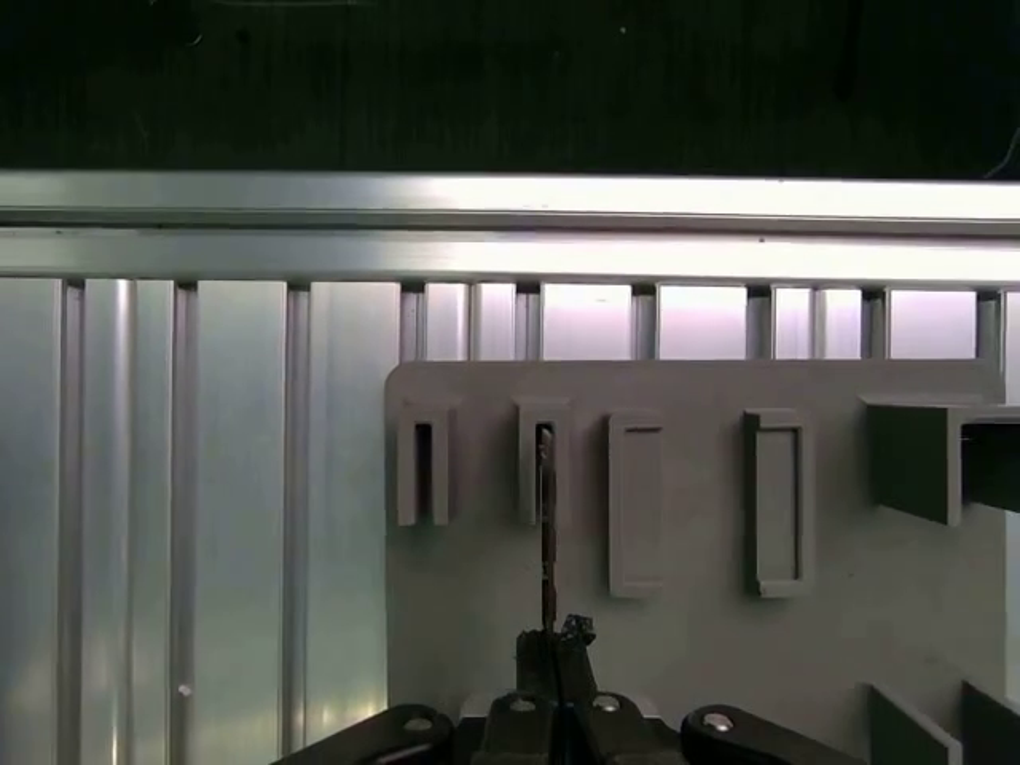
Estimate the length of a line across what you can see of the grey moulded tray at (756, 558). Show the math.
Physical size ≈ 20.7 cm
Edges: (388, 562), (1004, 562)
Apparent size = 1004 − 388 = 616 px
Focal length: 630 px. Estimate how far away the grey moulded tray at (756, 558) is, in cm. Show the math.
Depth = focal length × physical size / apparent size = 630 × 20.7 / 616 = 21.2 cm
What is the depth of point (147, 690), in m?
0.219
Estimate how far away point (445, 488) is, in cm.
18.8
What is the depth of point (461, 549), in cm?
21.1
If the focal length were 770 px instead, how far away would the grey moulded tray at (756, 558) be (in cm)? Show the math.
Depth = focal length × physical size / apparent size = 770 × 20.7 / 616 = 25.9 cm
